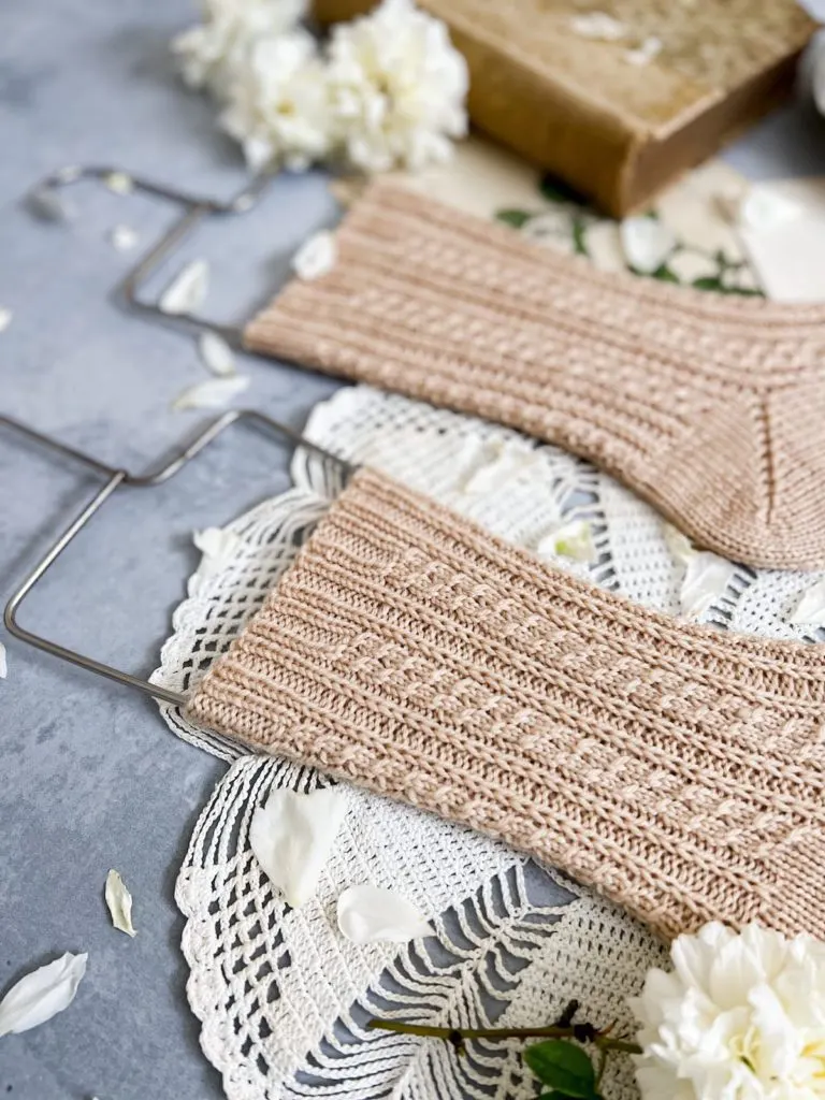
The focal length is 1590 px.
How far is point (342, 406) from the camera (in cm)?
57.1
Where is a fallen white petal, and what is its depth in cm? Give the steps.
Location: (297, 838)
Edge pixels: (280, 891), (313, 791)
Span in pixels = sqrt((313 - 280)**2 + (891 - 791)**2) = 105 px
Actual span ~ 3.2 cm
Depth = focal length * actual span / span in pixels = 1590 * 3.2 / 105 = 48.5 cm
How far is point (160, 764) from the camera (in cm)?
50.5
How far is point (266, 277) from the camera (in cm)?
61.7
